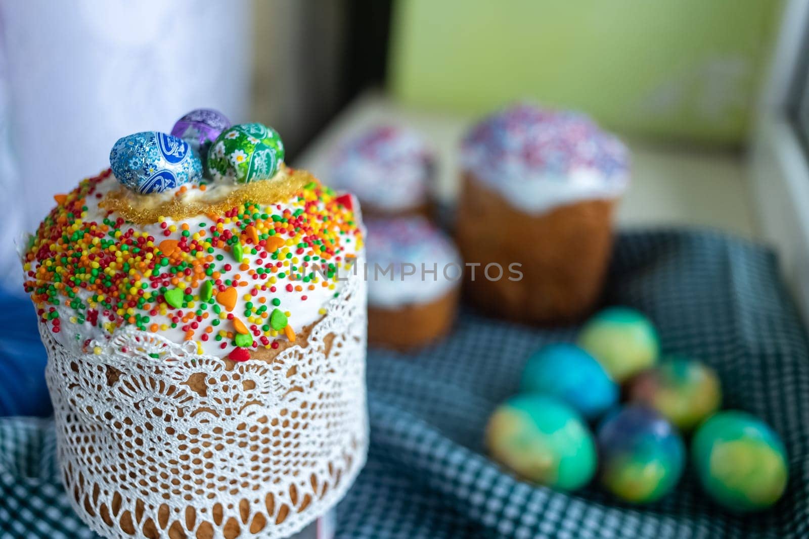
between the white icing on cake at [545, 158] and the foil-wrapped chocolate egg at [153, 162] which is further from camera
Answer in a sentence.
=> Of the white icing on cake at [545, 158] and the foil-wrapped chocolate egg at [153, 162], the one with the larger depth is the white icing on cake.
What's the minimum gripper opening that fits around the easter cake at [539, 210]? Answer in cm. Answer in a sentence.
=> Side to side, the width of the easter cake at [539, 210] is about 8.6 centimetres.
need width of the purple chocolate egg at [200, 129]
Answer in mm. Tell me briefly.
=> The purple chocolate egg at [200, 129] measures 21 millimetres across.
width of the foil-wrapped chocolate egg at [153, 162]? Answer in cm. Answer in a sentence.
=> Width-wise, the foil-wrapped chocolate egg at [153, 162] comes in at 2.1 centimetres.
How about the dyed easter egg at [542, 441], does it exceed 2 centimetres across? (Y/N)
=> Y.
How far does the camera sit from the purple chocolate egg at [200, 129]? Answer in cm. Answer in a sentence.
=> The estimated depth of the purple chocolate egg at [200, 129] from the camera is 41.3 centimetres.
